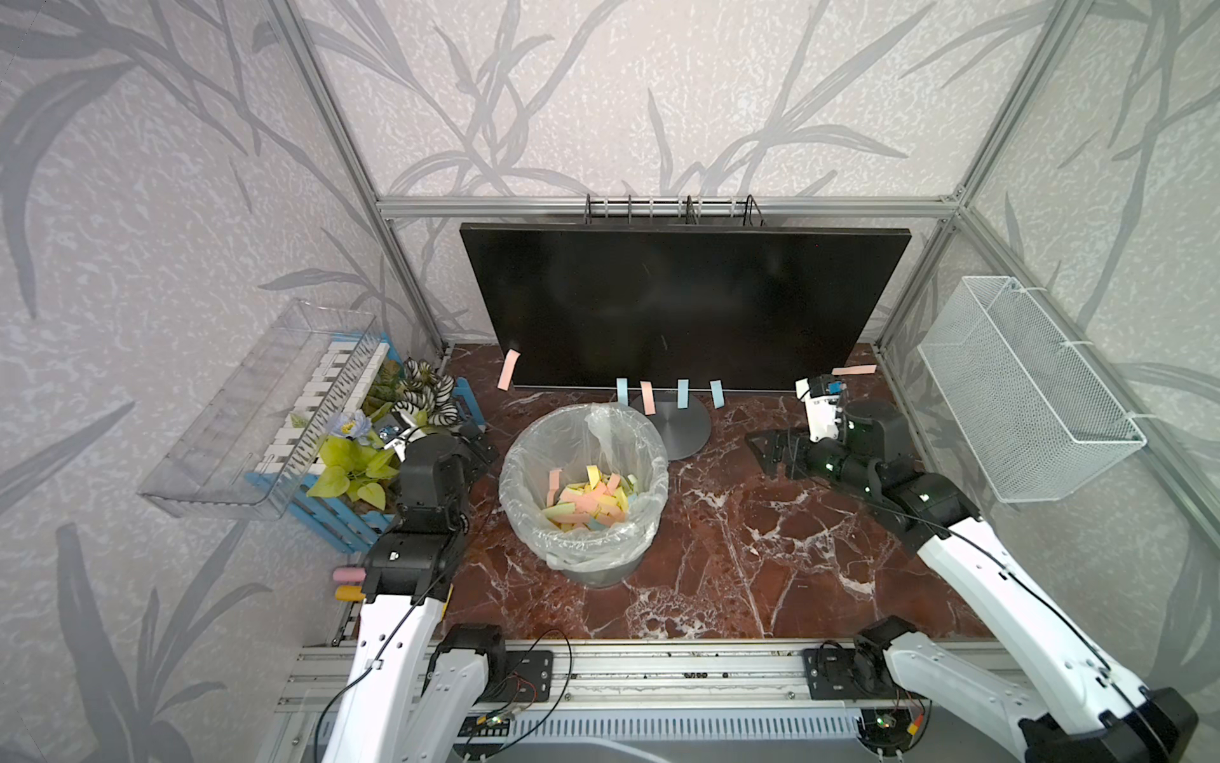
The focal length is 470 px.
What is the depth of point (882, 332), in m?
1.248
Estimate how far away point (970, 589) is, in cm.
47.0
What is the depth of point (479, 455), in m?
0.641
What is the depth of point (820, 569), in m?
0.866
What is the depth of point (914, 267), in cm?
109.8
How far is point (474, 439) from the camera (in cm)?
65.5
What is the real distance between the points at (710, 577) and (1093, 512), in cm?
59.9
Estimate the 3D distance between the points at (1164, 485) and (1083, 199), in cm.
43.5
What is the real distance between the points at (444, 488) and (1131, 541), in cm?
91.8
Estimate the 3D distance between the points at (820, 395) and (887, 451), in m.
0.131
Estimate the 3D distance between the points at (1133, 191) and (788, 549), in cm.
75.0
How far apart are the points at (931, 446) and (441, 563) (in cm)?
107.4
